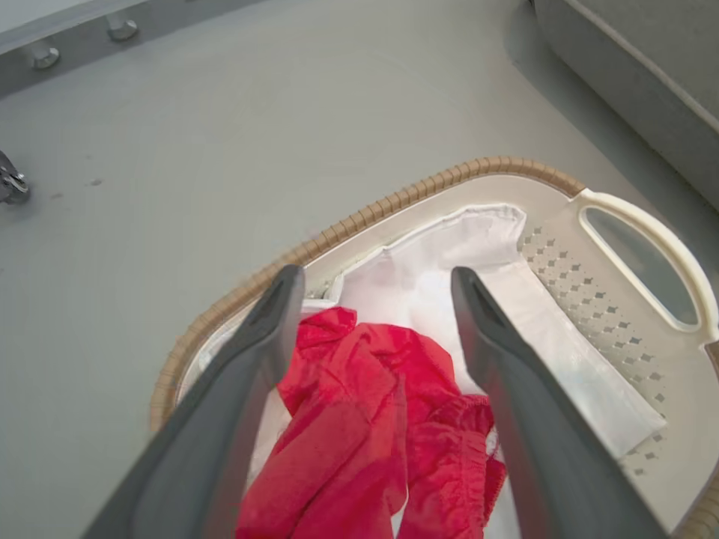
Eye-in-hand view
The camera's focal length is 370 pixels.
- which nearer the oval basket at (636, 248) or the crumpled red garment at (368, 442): the crumpled red garment
